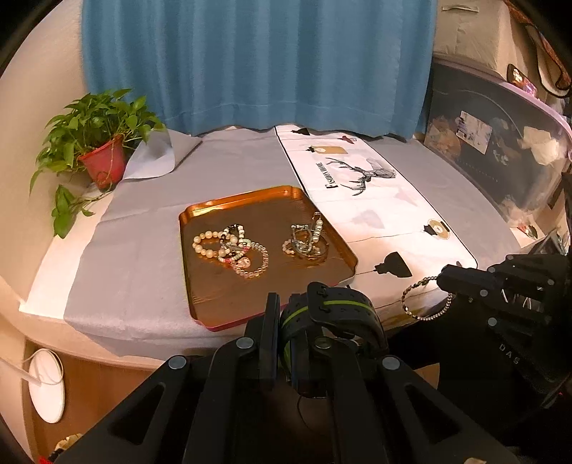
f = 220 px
Could you work out the distance between the table at x=150, y=228 and the white runner at x=376, y=211, in inches? Answer in JSON. -> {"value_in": 18.3}
Can you measure the surface at x=139, y=316 to the grey cloth at x=143, y=257, in inches? Answer in JSON. -> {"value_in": 4.6}
For the surface at x=344, y=271 and the table at x=150, y=228, which is farther from the camera? Answer in JSON. -> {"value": "table at x=150, y=228"}
What's the camera depth reading for the white runner at x=376, y=211, in inches? Answer in JSON. -> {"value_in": 17.1}
Range to the grey cloth at x=143, y=257, in inches? Answer in JSON. -> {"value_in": 13.1}
Say the depth of the surface at x=424, y=164. [inches] Answer in JSON. -> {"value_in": 25.4}
depth check: the surface at x=193, y=381 vs the surface at x=139, y=316, which is farther
Answer in JSON. -> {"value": "surface at x=139, y=316"}
